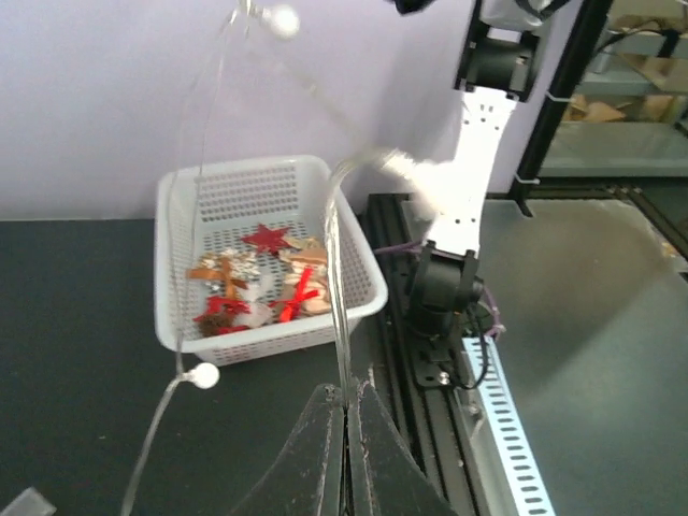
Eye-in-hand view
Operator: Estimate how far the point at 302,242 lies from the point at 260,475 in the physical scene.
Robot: about 14.0 in
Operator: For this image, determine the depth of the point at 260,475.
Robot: about 17.8 in
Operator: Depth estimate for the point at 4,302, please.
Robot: about 23.4 in
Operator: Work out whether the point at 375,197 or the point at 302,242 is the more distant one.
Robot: the point at 375,197
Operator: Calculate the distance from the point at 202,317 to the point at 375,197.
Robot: about 16.1 in
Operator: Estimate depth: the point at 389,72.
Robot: about 26.0 in
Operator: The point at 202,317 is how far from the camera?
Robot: about 21.6 in
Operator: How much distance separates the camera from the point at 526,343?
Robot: about 23.2 in
